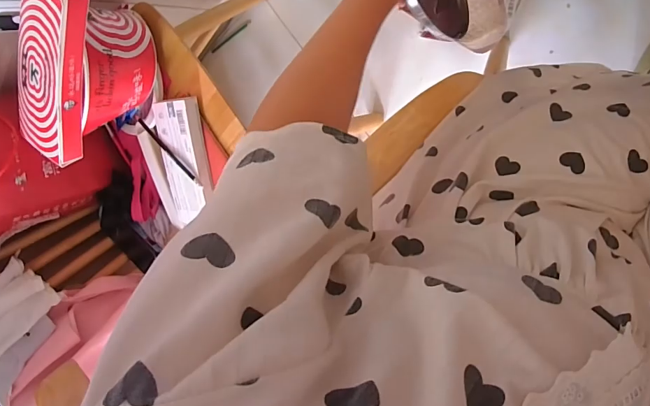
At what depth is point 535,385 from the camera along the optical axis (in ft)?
0.551

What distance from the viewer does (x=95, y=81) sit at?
50.7cm

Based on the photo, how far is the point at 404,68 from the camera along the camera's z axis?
91.0 cm

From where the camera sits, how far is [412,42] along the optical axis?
2.912 feet

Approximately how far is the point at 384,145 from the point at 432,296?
0.380 metres

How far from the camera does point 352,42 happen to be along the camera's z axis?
339mm

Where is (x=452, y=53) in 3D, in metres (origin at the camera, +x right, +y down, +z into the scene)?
(0.274, -0.323, 0.864)

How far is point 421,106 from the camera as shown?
20.83 inches

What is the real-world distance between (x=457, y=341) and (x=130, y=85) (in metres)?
0.592

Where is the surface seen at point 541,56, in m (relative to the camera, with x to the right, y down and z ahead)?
(0.455, -0.304, 0.786)

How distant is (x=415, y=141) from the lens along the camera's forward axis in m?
0.554

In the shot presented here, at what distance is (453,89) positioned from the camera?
0.523 metres

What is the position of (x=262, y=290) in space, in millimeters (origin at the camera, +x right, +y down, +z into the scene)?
(-29, 39, 190)

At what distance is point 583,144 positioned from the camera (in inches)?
13.15
